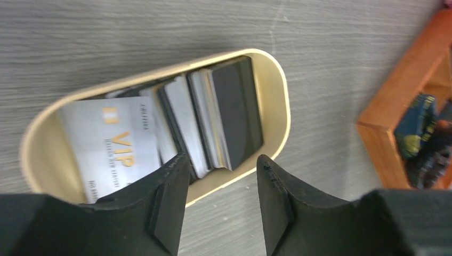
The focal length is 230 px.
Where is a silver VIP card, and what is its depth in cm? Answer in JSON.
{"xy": [109, 125], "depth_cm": 15.3}
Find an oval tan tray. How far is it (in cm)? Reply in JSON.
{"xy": [50, 173], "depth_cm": 14.7}
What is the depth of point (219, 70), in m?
0.170
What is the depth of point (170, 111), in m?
0.170
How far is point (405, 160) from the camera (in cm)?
34.6
